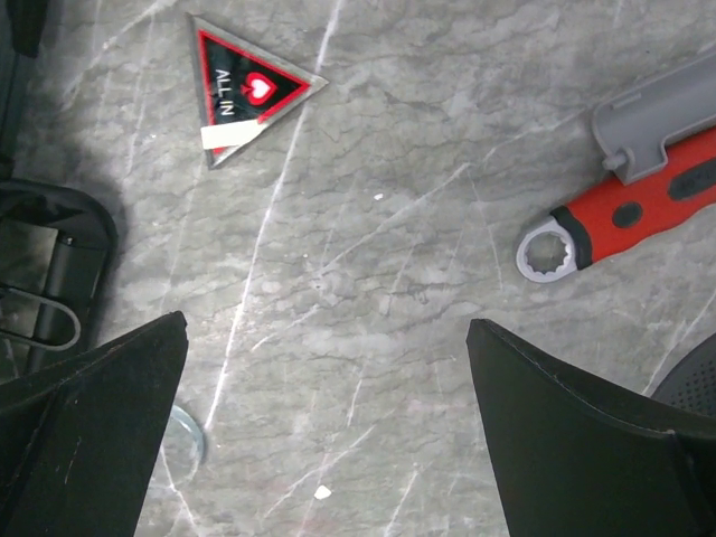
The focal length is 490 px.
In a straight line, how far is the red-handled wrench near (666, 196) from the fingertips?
It's 18.2 centimeters.
